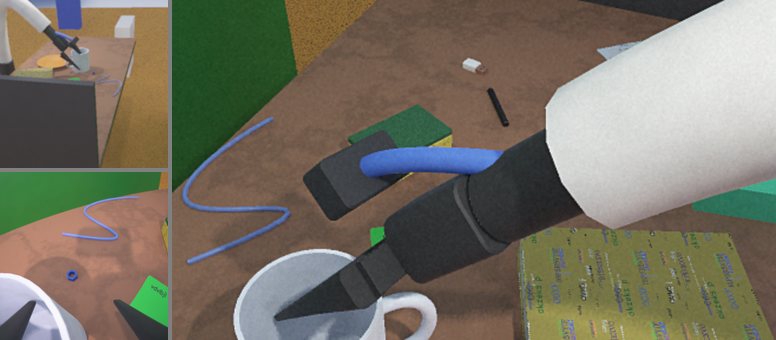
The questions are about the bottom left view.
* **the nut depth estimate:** 167 mm
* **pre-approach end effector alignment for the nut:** 1 mm left; 13 mm up
